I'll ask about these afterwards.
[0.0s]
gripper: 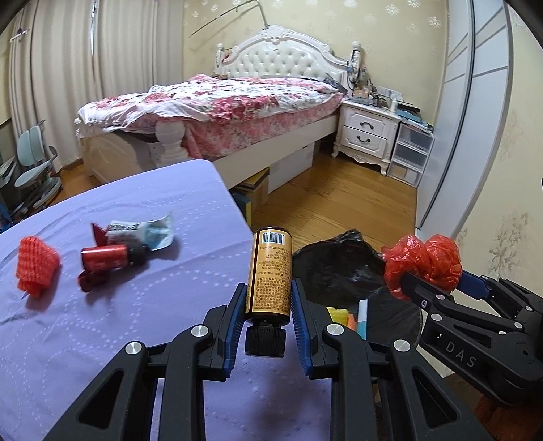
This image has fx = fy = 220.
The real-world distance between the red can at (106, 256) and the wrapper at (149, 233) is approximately 0.054 metres.
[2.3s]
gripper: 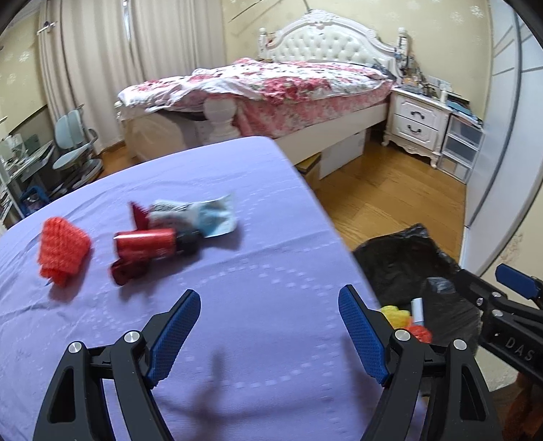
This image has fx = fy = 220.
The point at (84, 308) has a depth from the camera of 0.135 metres.
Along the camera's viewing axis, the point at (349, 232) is 0.990 metres out.
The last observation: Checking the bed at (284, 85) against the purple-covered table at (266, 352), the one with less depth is the purple-covered table.
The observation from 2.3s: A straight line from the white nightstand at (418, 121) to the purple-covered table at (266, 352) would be 1.928 metres long.
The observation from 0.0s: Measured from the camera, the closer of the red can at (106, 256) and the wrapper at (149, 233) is the red can.
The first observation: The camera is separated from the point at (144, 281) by 0.182 metres.
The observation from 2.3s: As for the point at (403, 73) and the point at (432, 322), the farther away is the point at (403, 73).
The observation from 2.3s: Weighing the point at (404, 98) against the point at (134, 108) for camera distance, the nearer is the point at (134, 108).
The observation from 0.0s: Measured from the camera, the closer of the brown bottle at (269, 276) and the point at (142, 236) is the brown bottle at (269, 276).
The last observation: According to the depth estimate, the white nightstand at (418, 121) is 1.364 metres from the camera.
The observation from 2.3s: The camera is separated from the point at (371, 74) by 1.194 metres.
